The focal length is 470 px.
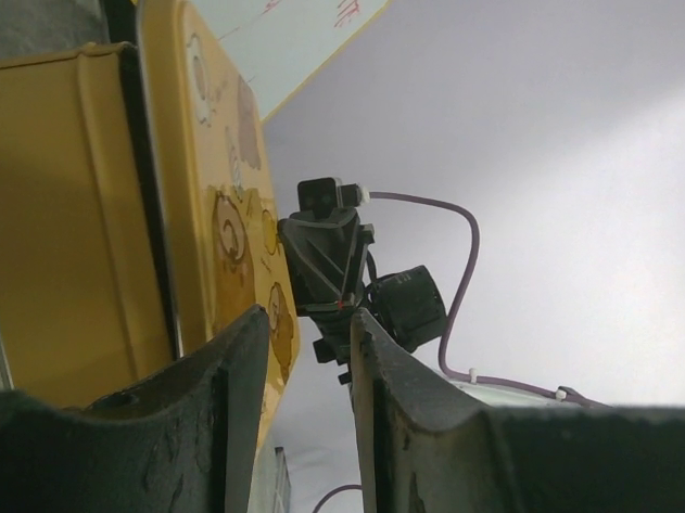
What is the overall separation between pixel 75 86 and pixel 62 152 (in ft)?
0.070

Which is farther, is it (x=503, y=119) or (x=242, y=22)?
(x=503, y=119)

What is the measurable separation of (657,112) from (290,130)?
1.892 ft

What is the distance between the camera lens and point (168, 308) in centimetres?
15.5

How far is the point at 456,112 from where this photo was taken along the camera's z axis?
70.4 cm

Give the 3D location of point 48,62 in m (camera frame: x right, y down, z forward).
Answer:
(-0.094, -0.062, 0.146)

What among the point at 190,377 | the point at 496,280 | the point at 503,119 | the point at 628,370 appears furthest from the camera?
the point at 628,370

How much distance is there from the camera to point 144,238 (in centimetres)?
15.2

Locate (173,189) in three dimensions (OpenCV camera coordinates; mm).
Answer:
(-53, -21, 144)

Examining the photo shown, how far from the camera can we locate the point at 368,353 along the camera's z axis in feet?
0.336

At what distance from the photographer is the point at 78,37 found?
244mm

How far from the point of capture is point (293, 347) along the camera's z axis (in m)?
0.307

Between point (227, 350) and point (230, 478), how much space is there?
0.025 m

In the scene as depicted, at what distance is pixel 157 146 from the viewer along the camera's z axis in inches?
5.55

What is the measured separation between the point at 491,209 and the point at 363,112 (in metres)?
0.250

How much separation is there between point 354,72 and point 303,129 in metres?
0.111

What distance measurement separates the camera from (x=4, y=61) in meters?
0.148

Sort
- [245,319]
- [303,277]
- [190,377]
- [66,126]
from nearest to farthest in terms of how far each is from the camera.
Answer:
1. [190,377]
2. [245,319]
3. [66,126]
4. [303,277]

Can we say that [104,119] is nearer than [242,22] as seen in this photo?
Yes

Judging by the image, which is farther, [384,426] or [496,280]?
[496,280]

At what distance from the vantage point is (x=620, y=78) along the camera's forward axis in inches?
28.57

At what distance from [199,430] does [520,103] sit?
0.751 m

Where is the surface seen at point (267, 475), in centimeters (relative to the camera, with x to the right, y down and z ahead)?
(-10.0, 29.4, 62.1)
